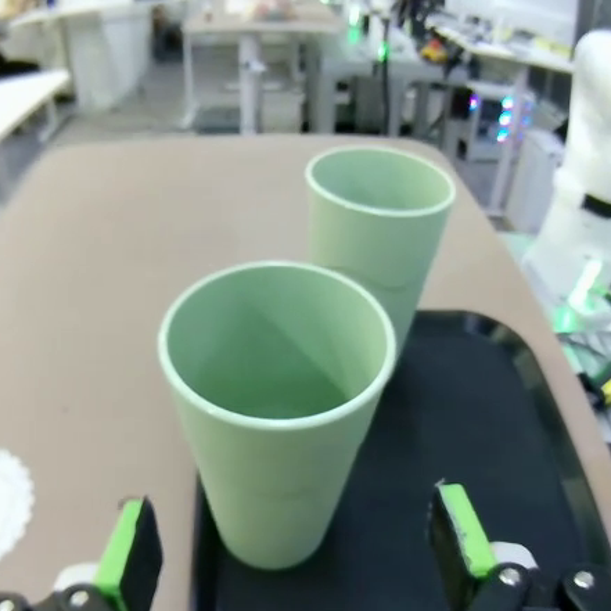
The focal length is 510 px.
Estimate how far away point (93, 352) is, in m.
0.403
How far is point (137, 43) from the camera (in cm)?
348.3
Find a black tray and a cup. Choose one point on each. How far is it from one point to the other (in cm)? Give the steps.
Black tray: pixel (467, 416), depth ≈ 34.9 cm
Cup: pixel (387, 236), depth ≈ 25.9 cm
Difference across the image ≈ 14.0 cm
Depth difference = 34.9 - 25.9 = 9.0 cm
Total distance = √(difference across the image² + depth difference²) = √(14.0² + 9.0²) = 16.6 cm
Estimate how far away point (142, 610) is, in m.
0.108
